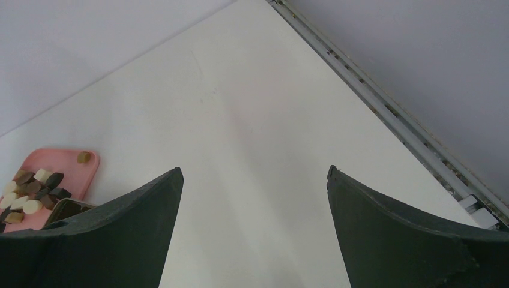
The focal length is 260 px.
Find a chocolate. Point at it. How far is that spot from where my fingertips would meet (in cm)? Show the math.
Where the fingertips would meet: pixel (253, 173), depth ≈ 14.9 cm
Chocolate: pixel (27, 178), depth ≈ 54.8 cm
Forward = object depth − fingertip depth = 54.8 − 14.9 = 39.9 cm
Right of the fingertips ≈ -49.0 cm
Down from the fingertips ≈ 5.7 cm
Distance = √(forward² + right² + down²) = √(39.9² + (-49.0)² + 5.7²) = 63.4 cm
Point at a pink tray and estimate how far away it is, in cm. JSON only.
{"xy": [53, 159], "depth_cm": 57.3}
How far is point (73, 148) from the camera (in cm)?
57.4
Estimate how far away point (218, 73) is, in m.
0.550
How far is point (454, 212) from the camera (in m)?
0.320
